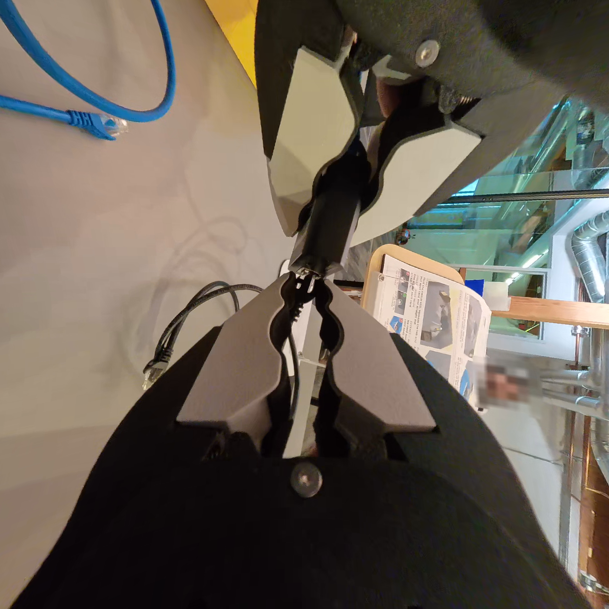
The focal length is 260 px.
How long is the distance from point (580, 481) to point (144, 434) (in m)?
4.887

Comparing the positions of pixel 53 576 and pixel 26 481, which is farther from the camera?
pixel 26 481

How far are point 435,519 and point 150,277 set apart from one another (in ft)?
0.908

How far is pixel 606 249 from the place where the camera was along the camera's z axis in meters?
2.730

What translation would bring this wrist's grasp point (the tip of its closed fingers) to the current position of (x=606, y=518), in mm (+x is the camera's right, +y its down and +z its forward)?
(3271, 2326, 2611)

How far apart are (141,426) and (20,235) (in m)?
0.195

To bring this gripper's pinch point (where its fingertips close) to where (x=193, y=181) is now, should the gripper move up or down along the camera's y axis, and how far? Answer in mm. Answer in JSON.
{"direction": "up", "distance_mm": 121}

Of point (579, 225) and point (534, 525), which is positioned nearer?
point (534, 525)

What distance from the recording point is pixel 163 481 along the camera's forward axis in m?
0.049

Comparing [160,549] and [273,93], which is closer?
[160,549]

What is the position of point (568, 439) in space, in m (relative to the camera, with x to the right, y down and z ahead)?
(3.463, 1.768, 3.355)

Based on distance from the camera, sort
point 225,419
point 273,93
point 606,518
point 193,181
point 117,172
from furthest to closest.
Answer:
point 606,518 > point 193,181 > point 117,172 > point 273,93 > point 225,419

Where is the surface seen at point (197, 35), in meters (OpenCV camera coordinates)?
(-0.111, -0.279, 0.265)

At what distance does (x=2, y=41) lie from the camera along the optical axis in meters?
0.151

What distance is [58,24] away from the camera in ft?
0.563

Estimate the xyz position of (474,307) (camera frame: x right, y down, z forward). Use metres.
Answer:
(0.363, 0.007, 0.545)

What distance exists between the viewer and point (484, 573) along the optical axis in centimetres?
3.9

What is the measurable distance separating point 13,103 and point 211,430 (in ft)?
0.764

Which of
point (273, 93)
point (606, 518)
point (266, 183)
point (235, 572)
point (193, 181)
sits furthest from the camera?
point (606, 518)

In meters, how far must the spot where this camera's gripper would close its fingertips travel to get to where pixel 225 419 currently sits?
0.101

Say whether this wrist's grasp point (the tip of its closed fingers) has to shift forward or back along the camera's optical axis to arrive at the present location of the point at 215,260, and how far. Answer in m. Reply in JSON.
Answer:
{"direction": "forward", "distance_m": 0.171}

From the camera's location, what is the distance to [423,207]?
0.390 ft

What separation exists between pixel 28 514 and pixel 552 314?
10.291 ft

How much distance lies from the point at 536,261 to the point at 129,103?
5.258 meters

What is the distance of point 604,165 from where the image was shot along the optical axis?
302.0 cm

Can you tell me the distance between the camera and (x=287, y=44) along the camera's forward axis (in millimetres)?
78

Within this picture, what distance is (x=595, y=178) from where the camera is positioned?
9.532 ft
